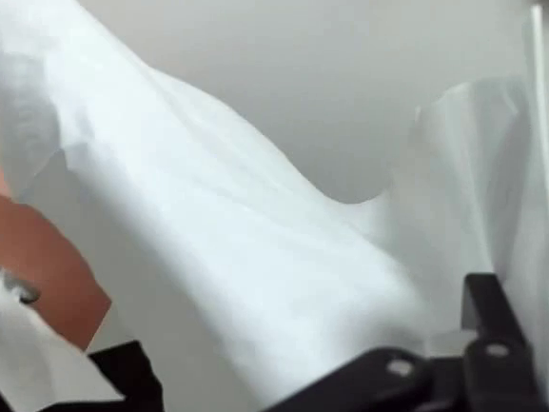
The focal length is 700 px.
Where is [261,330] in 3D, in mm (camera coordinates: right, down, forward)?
(-3, 31, 174)

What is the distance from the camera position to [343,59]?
19.33 inches

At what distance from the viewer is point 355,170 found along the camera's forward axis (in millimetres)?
549

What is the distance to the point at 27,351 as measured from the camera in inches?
13.99

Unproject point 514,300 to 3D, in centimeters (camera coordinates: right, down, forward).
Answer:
(5.2, 2.1, 14.6)

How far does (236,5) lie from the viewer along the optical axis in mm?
456

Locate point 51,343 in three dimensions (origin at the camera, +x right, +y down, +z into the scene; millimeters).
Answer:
(-110, 69, 366)

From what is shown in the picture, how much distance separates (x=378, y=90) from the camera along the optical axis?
51.0cm

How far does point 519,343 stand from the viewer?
12.7 cm

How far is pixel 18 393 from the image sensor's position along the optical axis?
13.17 inches

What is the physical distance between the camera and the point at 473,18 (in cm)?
48.8

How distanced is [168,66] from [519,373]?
39.5 centimetres

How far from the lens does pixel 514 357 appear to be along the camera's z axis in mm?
119
